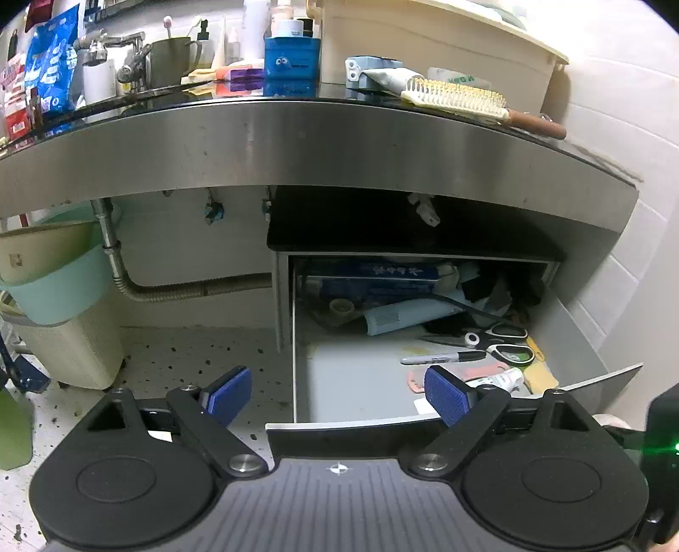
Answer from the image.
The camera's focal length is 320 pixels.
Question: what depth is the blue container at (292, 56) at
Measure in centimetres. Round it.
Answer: Approximately 40 centimetres.

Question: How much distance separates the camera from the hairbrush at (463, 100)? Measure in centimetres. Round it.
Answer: It's 23 centimetres away.

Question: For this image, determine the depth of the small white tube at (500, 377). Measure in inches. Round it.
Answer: Depth: 15 inches.

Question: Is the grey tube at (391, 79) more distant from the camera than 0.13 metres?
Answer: yes

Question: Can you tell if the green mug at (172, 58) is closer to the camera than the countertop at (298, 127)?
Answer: no

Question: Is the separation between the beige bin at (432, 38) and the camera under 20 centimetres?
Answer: no

